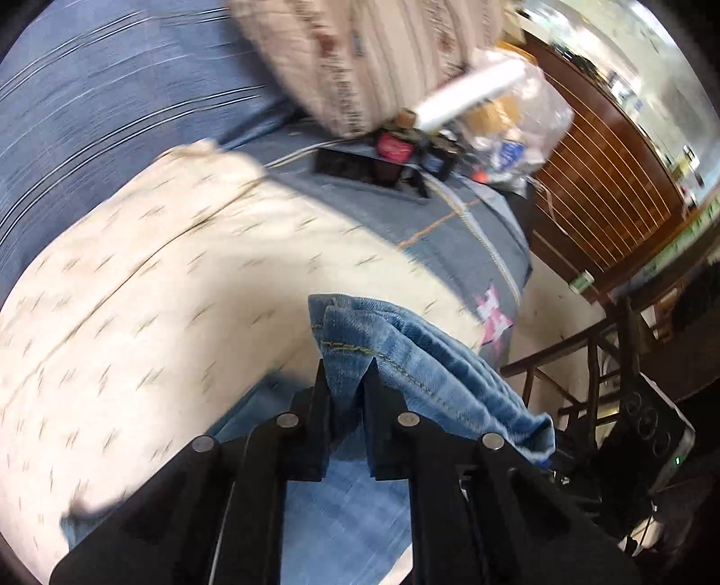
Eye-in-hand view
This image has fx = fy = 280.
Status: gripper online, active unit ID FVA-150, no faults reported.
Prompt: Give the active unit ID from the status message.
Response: FVA-150

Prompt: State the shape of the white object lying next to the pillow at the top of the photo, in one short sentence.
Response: It is a long cylinder, like a roll or tube.

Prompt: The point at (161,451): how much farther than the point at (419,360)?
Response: 1.3 inches.

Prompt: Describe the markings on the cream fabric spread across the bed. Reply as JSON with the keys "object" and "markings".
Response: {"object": "cream fabric", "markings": "small, dark dashes scattered in rows"}

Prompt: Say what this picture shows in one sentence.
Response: A black two-fingered gripper is at a piece of blue denim above a bed with cream and blue covers, with a pillow and assorted items at the far side and a cluttered room beyond.

